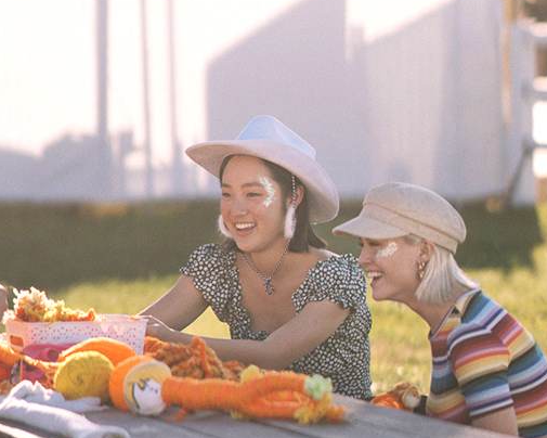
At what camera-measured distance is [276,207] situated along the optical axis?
9.75m

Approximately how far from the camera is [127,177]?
27.6 meters

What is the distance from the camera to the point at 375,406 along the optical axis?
25.1 ft

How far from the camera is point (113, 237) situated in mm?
25634

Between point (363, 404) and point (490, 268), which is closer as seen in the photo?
point (363, 404)

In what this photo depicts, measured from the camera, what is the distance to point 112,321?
8587 mm

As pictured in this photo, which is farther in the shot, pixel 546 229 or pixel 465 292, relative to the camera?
pixel 546 229

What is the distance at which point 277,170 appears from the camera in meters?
9.76

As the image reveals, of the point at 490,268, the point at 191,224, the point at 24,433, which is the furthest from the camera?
the point at 191,224

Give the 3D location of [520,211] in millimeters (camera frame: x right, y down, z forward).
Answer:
(2156, -62, 28766)

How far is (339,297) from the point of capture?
30.9 feet

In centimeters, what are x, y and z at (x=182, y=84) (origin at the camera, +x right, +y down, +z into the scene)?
(-76, -112, 2741)

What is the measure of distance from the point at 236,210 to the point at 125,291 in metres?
10.9

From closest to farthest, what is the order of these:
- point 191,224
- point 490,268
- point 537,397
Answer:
point 537,397 < point 490,268 < point 191,224

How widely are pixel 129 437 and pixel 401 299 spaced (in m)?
2.23

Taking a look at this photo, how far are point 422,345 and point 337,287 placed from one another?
27.5ft

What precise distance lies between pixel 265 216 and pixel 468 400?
5.92 feet

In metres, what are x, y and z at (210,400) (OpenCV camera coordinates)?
(-0.14, 0.41, 7.38)

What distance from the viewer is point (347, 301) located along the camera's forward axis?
9.43 meters

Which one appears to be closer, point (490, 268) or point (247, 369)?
point (247, 369)

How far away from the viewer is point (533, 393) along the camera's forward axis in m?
8.47

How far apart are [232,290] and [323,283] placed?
2.50 ft

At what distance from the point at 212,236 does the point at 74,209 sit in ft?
10.7
